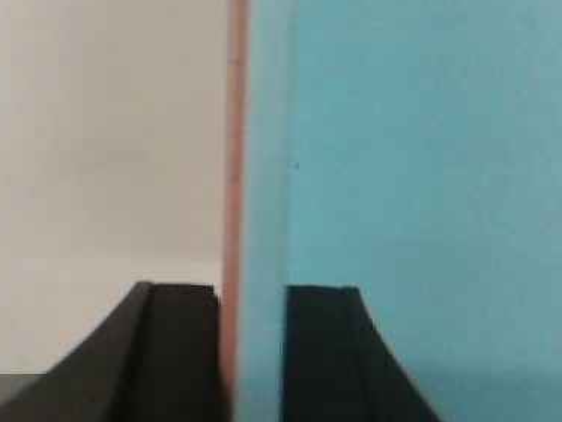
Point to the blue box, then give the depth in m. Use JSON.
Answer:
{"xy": [492, 150], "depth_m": 0.190}

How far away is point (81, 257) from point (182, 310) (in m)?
0.152

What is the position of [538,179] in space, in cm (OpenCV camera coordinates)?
(6.4, -0.8, 18.9)

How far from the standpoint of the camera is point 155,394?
0.289 feet

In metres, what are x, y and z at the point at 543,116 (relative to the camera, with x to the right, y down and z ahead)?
(0.064, -0.023, 0.187)

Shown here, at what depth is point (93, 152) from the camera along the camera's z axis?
24.2cm

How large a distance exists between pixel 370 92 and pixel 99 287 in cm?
11.5

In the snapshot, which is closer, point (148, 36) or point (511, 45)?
point (511, 45)

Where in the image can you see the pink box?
(238,75)

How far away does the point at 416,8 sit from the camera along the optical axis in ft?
0.622

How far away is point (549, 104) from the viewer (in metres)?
0.187

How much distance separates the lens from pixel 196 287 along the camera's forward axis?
0.112m

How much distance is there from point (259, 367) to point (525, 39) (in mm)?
133

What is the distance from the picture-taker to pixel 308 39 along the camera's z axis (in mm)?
200

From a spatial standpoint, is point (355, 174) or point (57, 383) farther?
point (355, 174)

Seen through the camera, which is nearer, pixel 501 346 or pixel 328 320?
pixel 328 320

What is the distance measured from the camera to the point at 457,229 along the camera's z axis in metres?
0.192

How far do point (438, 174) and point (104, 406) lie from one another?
13.2 cm

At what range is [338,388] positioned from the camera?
3.58 inches
